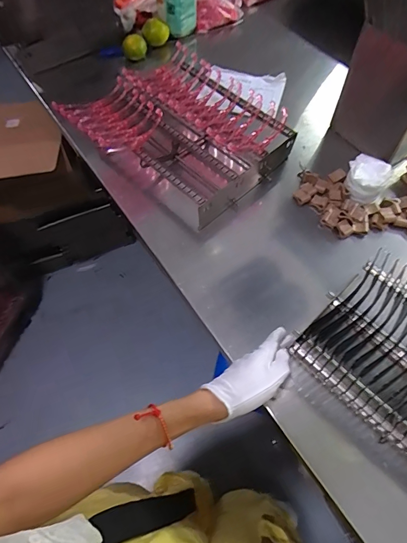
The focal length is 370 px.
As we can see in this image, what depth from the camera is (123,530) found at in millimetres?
349

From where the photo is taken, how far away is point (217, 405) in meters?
0.402

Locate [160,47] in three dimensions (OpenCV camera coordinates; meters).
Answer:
(-0.105, -0.545, 0.895)

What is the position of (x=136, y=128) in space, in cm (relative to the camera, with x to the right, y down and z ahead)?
(-11.6, -24.7, 63.4)

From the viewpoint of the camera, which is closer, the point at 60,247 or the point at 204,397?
the point at 204,397

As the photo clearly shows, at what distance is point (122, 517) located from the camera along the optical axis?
358 millimetres

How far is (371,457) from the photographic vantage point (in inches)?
19.63

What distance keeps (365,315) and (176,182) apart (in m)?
0.366

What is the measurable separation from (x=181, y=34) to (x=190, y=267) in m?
0.796

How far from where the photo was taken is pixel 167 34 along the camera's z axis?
2.932ft

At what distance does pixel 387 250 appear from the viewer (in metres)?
0.624

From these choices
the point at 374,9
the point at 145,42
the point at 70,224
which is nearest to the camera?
the point at 374,9

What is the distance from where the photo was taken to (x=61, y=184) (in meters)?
1.061

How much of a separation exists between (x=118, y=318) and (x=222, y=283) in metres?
0.486

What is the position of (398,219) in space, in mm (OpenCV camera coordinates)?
(333, -89, 626)

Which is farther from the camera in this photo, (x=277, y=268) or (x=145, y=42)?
(x=277, y=268)

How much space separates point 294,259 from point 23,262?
38.11 inches

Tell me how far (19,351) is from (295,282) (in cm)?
107.4

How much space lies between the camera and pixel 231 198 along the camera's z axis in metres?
0.636

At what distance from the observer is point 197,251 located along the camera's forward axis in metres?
1.402

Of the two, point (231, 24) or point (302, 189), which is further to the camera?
point (231, 24)

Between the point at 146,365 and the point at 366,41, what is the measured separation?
1.288 meters

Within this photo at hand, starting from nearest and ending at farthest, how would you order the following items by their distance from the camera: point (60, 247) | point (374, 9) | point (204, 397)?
point (204, 397), point (374, 9), point (60, 247)
